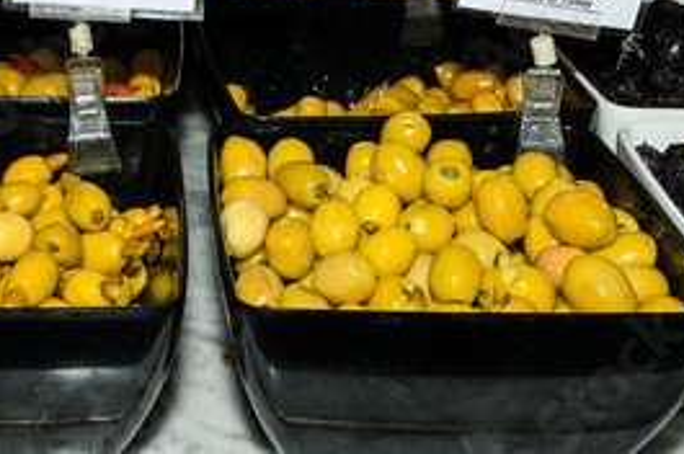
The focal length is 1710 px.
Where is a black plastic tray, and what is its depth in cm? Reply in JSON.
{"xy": [344, 50], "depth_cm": 104.1}
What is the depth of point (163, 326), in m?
0.75
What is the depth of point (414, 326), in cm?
74.2
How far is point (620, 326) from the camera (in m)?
0.74
